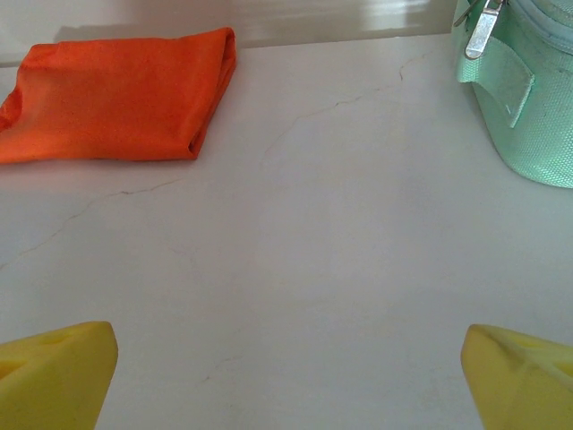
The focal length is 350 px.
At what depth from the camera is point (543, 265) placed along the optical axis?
0.585 ft

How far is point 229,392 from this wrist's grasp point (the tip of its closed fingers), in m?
0.090

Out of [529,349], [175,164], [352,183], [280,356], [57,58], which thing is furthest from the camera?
[57,58]

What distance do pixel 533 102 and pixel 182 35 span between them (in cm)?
39.8

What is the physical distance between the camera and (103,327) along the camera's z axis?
0.089m

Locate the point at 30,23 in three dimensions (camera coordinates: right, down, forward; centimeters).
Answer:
(-33.8, -25.5, 46.5)

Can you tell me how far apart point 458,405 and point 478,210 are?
111 mm

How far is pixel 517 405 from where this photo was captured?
0.074 metres

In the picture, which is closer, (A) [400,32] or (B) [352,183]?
(B) [352,183]

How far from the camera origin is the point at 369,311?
0.179 m

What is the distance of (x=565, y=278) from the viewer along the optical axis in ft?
0.566

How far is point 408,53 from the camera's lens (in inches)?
13.24

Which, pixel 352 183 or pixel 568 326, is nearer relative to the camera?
pixel 568 326

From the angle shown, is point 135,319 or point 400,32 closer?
point 135,319

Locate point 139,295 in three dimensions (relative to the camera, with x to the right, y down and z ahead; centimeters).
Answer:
(-8.6, 4.7, 20.7)

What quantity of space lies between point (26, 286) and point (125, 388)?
0.111 metres

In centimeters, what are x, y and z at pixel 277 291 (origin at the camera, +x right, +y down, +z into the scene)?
(-0.4, 4.2, 19.4)

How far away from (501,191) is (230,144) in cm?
19.7

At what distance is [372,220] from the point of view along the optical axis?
0.215 meters

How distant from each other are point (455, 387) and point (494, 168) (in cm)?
14.3

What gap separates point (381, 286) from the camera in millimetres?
186

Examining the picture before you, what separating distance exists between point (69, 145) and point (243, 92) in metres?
0.159

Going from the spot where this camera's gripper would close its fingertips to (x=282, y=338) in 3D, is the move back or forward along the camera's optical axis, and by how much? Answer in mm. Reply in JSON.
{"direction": "forward", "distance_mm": 83}

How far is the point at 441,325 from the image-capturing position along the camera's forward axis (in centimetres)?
16.8

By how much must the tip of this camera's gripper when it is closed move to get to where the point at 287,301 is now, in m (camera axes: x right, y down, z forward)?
(0.000, 0.013, 0.095)

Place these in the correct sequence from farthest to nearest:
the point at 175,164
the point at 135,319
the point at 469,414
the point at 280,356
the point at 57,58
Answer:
1. the point at 57,58
2. the point at 175,164
3. the point at 135,319
4. the point at 280,356
5. the point at 469,414

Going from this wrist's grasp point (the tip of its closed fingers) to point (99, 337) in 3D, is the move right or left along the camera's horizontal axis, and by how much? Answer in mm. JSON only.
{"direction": "left", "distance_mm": 48}
